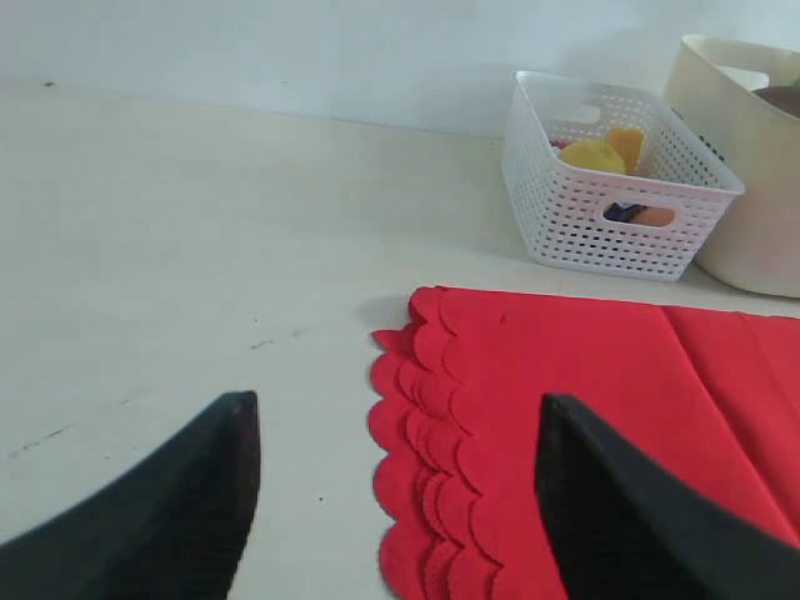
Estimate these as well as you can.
[INFO] fingertip-to-cloth located at (575, 413) lateral offset (inches; use signs: + is right): +1
[INFO] Cam-frame TCP up/down to face the cloth located at (575, 413): up
